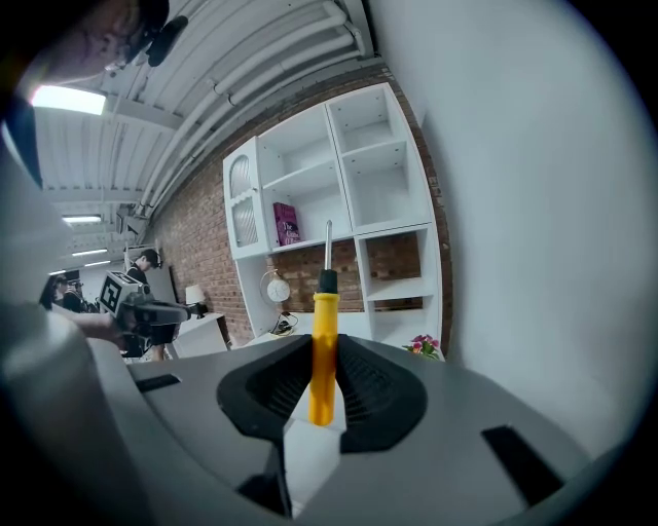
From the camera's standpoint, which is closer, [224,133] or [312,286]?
[312,286]

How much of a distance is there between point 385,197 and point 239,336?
1873 millimetres

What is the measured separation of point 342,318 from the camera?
90.3 cm

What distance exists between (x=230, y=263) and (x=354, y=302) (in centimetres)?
119.0

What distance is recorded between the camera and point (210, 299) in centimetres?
157.6

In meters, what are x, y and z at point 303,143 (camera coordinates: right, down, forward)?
(-0.154, -0.735, 0.828)

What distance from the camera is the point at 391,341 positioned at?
2.105 ft

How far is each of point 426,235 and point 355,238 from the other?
0.914ft

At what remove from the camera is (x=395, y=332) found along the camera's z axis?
70.3cm

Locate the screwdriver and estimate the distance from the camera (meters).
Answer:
(322, 355), 0.099 meters

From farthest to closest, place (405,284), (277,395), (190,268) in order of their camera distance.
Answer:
(190,268) > (405,284) > (277,395)

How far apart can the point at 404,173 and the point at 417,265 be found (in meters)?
0.497

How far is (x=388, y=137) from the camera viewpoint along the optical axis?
0.682 m

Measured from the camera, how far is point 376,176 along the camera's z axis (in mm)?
735

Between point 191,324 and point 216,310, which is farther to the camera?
point 216,310

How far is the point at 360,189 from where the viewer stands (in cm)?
77.2

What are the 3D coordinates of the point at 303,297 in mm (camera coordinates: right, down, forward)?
(-177, 269, 1091)

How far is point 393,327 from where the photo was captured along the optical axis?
2.465ft
